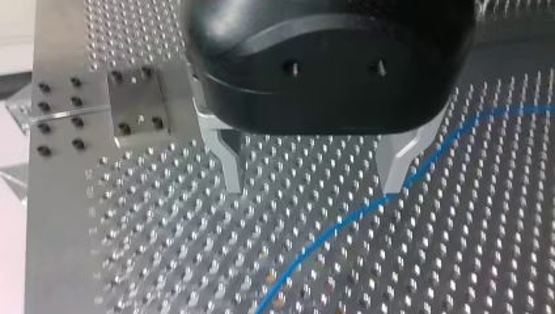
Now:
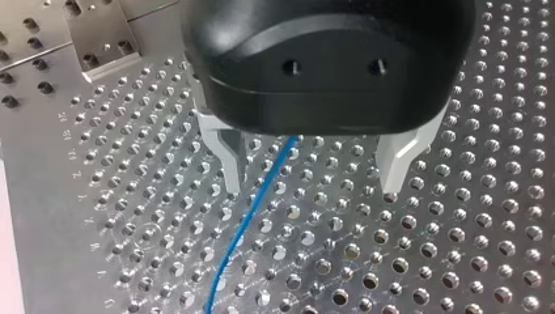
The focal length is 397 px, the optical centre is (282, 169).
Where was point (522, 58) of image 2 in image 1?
[488, 200]
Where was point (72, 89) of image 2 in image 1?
[102, 150]
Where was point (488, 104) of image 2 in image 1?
[455, 235]
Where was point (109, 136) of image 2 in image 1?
[128, 201]
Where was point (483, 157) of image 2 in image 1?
[445, 282]
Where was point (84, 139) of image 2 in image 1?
[105, 198]
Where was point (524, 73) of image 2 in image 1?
[487, 214]
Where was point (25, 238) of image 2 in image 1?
[34, 282]
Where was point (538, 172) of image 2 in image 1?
[488, 304]
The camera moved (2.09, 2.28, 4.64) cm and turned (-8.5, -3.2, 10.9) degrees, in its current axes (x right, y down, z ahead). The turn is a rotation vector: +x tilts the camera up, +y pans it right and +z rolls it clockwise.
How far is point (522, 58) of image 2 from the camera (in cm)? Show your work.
Match in image 1: (488, 200)
Lens distortion: small
With the camera's turn undone = (488, 200) rotated by (8.5, 3.2, -10.9) degrees = (515, 98)
Shift in y = 98 - 58 = 40 px
Pixels from centre = 98 - 169 = -71 px
Depth = (focal length · move down - pixels from centre · move ahead) / shift = (397 · 2.28 - (-71) · 4.64) / 40 = (905.16 - (-329.44)) / 40 = 1234.6 / 40 = 30.9 cm
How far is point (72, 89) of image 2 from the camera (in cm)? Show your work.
Match in image 1: (102, 150)
Lens distortion: small
With the camera's turn undone = (102, 150) rotated by (8.5, 3.2, -10.9) degrees = (120, 124)
Shift in x = 120 - 72 = 48 px
Pixels from centre = 120 - 282 = -162 px
Depth = (focal length · move right - pixels from centre · move ahead) / shift = (397 · 2.09 - (-162) · 4.64) / 48 = (829.73 - (-751.68)) / 48 = 1581.41 / 48 = 32.9 cm
